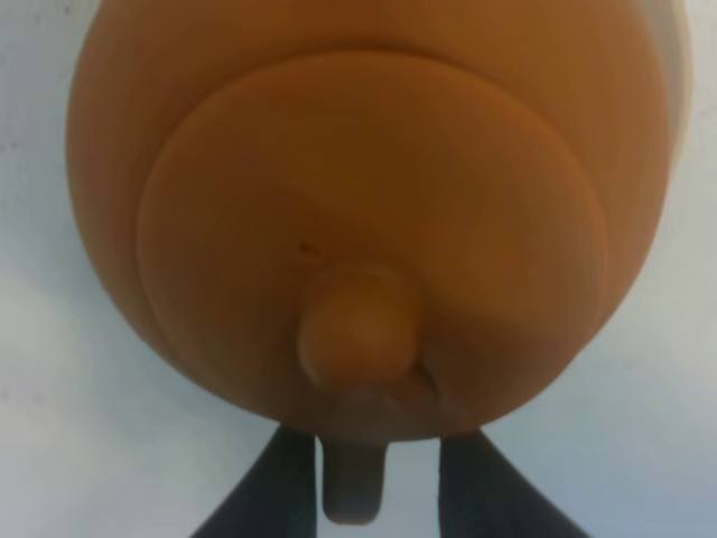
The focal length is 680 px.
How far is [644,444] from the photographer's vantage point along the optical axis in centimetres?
18.9

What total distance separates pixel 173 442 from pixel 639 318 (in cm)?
13.2

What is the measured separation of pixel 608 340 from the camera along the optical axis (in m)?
0.173

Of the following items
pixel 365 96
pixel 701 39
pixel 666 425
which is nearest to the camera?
pixel 365 96

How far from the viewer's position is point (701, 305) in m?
0.164

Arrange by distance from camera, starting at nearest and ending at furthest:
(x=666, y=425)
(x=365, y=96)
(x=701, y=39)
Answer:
(x=365, y=96), (x=701, y=39), (x=666, y=425)

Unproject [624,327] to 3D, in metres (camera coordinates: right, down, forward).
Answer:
(0.066, 0.016, 0.170)

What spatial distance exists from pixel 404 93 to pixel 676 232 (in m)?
0.105

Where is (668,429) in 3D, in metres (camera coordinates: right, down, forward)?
(0.083, 0.044, 0.185)

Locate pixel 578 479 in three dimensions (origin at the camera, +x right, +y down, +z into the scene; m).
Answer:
(0.064, 0.062, 0.200)

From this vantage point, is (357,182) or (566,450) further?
(566,450)

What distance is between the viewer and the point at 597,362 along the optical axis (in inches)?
6.97

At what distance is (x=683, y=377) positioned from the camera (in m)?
0.175

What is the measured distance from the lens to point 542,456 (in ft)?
0.645

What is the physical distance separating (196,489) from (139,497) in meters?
0.019

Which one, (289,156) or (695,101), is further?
(695,101)

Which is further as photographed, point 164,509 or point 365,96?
point 164,509

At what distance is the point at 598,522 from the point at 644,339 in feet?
0.227

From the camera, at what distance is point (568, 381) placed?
0.182m

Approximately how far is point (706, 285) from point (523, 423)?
60 mm

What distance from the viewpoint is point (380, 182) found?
76 millimetres

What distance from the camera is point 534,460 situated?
19.8cm
